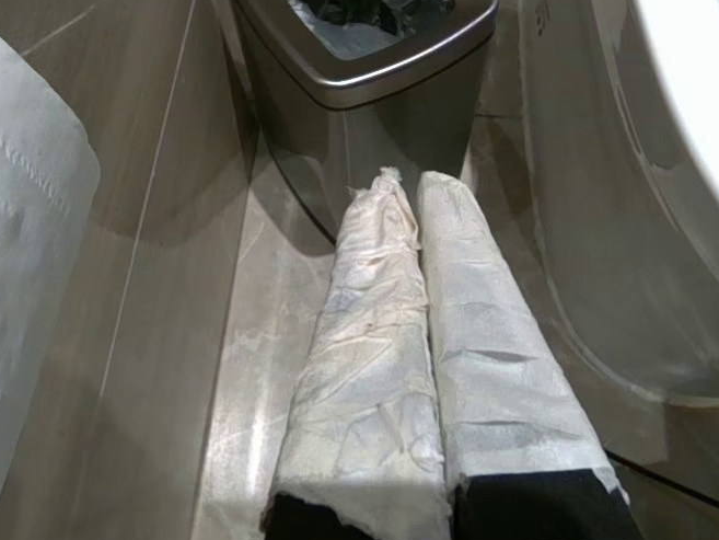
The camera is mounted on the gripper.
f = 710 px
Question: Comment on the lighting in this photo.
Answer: The lighting is uneven, with bright reflections on the shiny surfaces and soft shadows along the wall and floor.

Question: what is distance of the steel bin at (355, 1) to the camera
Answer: 25.6 in

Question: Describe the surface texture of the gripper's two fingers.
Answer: The fingers are covered in a pale, wrinkled wrapping with creases and ragged edges.

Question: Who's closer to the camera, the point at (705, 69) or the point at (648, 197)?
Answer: the point at (705, 69)

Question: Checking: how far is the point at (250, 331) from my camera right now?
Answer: 28.8 in

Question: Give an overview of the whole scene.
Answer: Two pale, wrapped gripper fingers point toward a shiny metallic bin standing on a tiled floor. A brownish-grey tiled wall and part of a white roll of paper are on the left, and a smooth, curved white fixture that looks like a toilet is on the right.

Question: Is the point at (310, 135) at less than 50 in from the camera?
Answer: yes

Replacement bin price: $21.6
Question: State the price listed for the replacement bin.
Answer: The replacement bin is listed at $21.6.

